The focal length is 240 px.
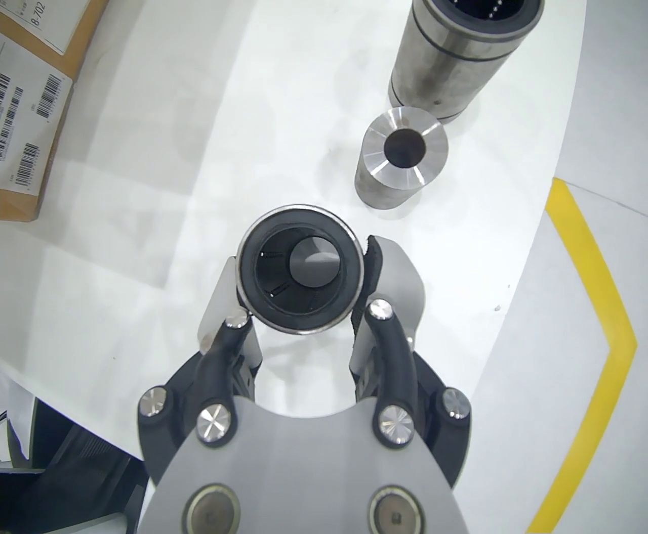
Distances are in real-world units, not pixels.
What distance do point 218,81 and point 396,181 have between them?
15.4cm

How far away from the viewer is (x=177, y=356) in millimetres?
174

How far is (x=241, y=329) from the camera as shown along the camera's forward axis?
0.286 feet

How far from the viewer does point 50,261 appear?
0.614ft

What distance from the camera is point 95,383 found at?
0.18 meters

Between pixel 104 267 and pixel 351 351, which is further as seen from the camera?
pixel 104 267

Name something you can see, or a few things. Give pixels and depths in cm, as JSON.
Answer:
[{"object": "longer steel bearing", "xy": [463, 51], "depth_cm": 9.0}, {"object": "bore", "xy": [400, 157], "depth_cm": 11.5}, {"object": "white table", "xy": [152, 213], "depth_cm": 17.6}]

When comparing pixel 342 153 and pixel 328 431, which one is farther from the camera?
pixel 342 153

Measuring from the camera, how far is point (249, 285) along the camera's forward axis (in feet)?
0.32

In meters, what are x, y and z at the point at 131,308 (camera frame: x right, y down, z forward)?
(-0.139, 0.039, 0.178)

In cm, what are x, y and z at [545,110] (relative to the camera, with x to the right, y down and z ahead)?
(14.9, -9.4, 13.8)

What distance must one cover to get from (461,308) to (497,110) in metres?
0.13

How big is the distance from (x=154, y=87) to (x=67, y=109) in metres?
0.09

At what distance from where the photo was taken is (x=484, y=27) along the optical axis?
3.20 inches

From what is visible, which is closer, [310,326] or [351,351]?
[310,326]

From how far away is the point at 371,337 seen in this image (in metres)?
0.08

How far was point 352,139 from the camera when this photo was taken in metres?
0.16

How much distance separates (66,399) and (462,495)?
3.673 ft
